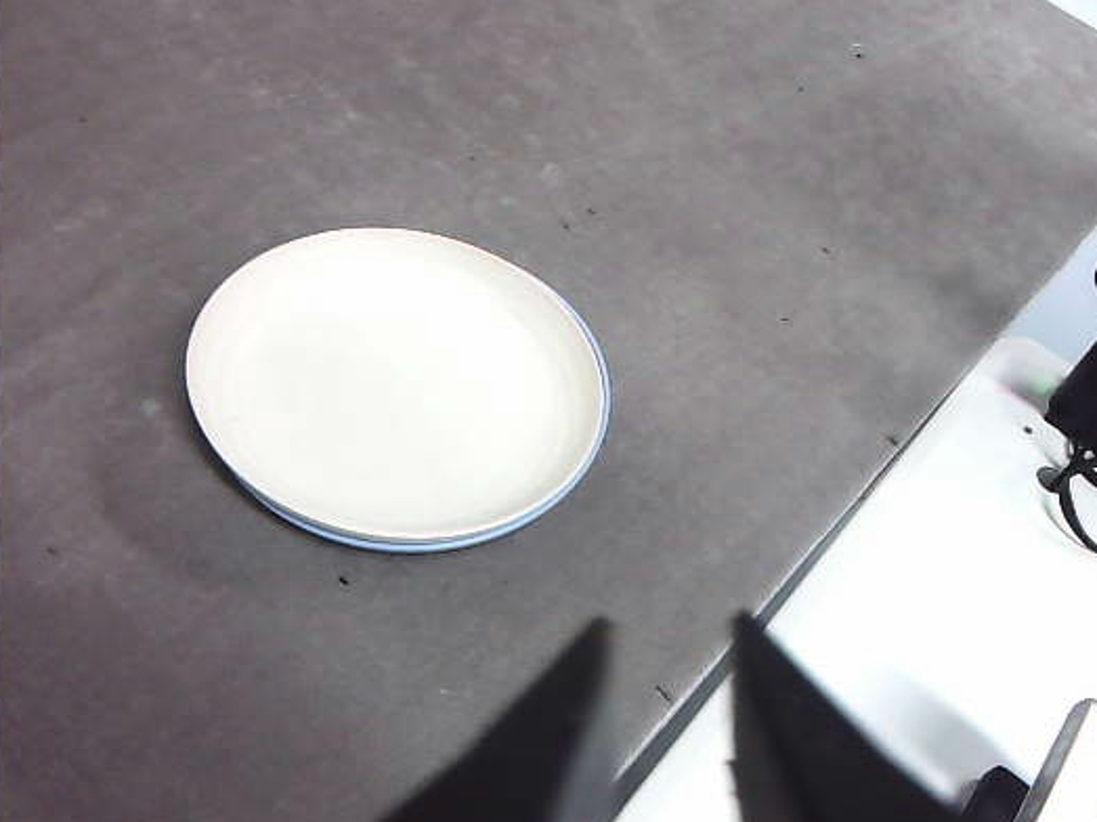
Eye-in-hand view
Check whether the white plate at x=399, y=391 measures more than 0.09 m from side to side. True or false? True.
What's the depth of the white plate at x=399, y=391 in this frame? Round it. Its depth is about 0.51 m.
